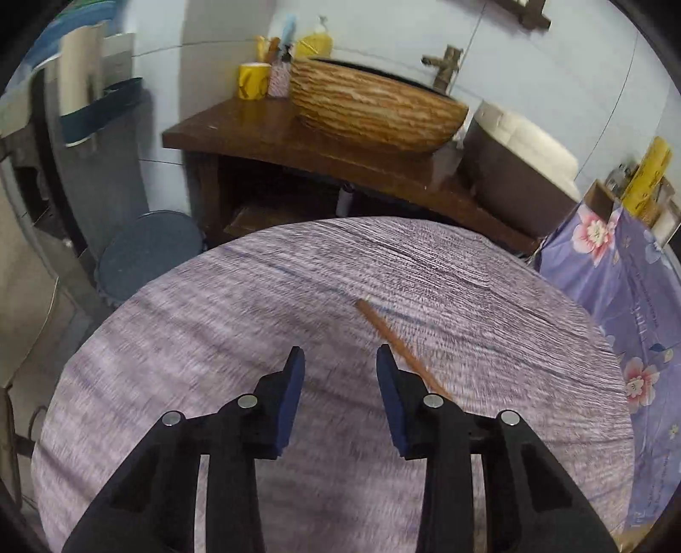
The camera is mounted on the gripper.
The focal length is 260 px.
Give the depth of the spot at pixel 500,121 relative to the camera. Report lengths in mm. Depth: 297 millimetres.
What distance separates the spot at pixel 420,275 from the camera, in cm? About 24.9 centimetres from the camera.
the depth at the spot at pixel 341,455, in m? 0.139 metres.
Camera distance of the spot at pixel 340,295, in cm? The spot at pixel 340,295 sits about 21.4 centimetres away.
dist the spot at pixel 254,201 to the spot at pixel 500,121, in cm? Looks like 59.1 centimetres.
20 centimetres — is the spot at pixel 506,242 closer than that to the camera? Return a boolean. false
